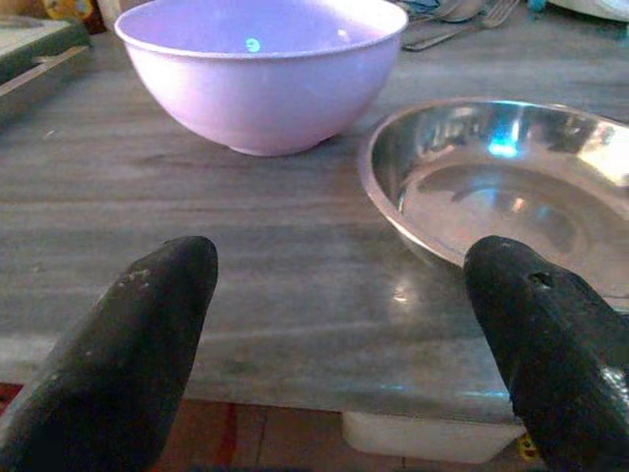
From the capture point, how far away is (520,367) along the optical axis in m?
0.074

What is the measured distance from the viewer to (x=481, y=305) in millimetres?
92

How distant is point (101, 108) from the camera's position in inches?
10.15

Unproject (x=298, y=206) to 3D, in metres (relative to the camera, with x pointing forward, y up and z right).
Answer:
(0.179, 0.014, -0.012)

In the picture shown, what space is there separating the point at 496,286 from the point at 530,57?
34.7 cm

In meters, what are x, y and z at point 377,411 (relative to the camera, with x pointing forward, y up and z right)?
(0.118, -0.053, 0.016)

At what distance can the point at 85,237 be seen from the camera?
162mm

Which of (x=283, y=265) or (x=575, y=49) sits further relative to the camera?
(x=575, y=49)

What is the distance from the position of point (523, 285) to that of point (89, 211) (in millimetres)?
177

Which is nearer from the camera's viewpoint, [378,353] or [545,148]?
[378,353]

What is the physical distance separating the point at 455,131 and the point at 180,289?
16.6 cm

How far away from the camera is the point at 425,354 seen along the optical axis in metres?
0.124

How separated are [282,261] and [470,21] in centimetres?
41.4

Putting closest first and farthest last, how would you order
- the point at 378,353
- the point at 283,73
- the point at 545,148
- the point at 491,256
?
the point at 491,256
the point at 378,353
the point at 283,73
the point at 545,148

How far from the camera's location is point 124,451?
0.060m

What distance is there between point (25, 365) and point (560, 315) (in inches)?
5.80

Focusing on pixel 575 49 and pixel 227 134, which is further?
pixel 575 49

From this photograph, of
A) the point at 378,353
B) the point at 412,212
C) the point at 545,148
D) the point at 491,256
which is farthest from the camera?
the point at 545,148

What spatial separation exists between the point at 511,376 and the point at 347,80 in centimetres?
13.0

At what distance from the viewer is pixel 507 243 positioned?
90 mm

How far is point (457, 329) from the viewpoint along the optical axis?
131 mm

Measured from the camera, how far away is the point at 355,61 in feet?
0.519

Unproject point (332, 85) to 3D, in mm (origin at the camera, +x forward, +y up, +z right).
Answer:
(162, 62, 4)
